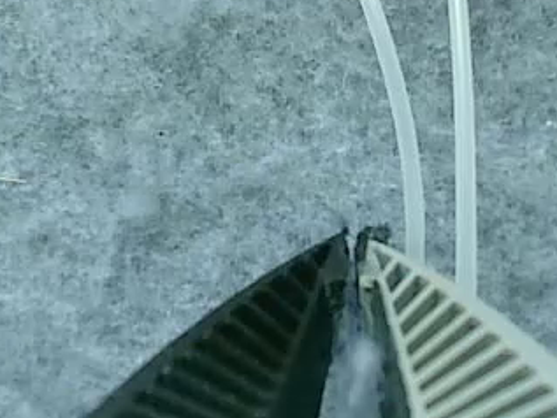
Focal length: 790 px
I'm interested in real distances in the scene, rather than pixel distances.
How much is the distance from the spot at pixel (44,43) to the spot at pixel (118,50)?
Around 15 millimeters
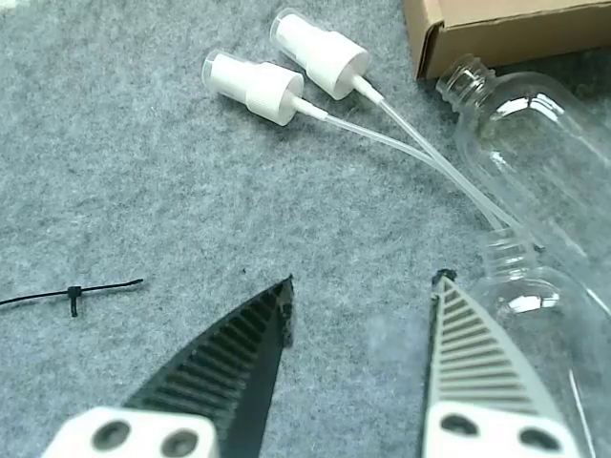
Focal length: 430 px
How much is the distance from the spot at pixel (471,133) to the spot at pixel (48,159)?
Around 198 millimeters
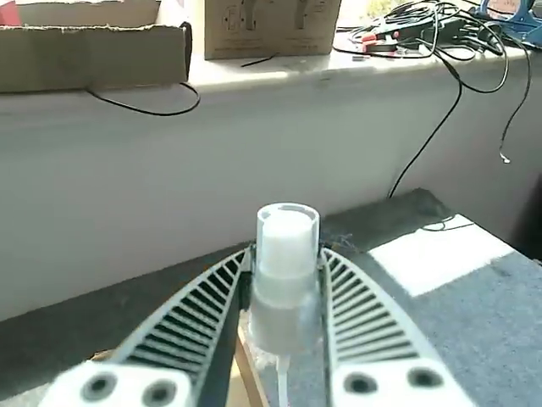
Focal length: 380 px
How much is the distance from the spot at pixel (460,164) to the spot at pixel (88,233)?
Around 696 millimeters
